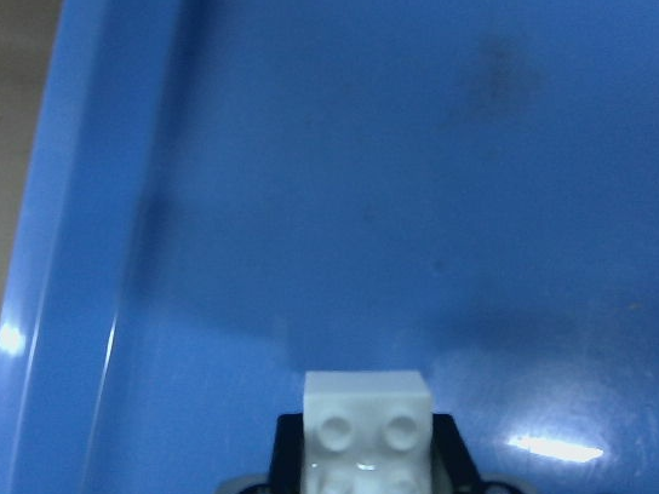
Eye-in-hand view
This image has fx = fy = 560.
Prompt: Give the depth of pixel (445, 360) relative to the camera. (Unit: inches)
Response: ~7.4 in

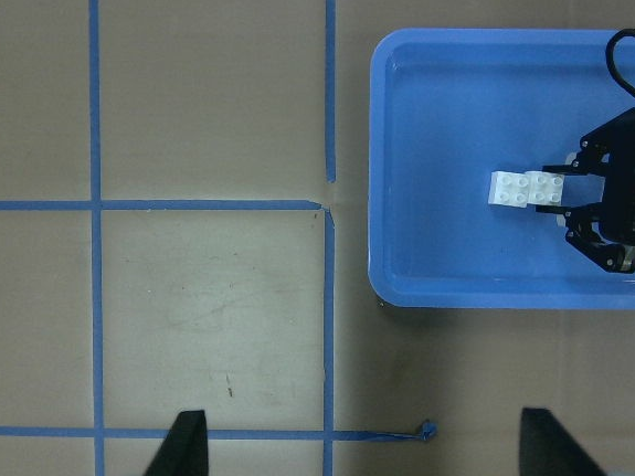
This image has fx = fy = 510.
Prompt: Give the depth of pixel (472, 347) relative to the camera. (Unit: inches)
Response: ~20.8 in

